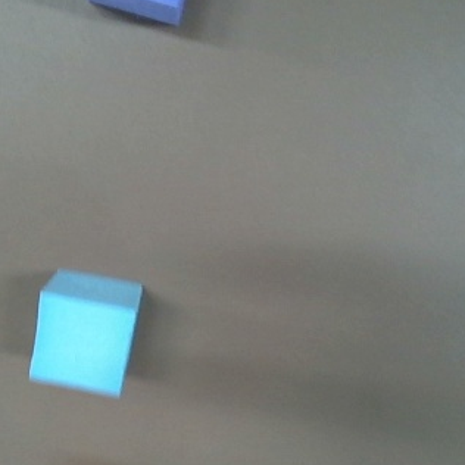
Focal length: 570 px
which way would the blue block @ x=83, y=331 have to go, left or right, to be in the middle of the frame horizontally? right
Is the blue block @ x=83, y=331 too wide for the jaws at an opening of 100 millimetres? no
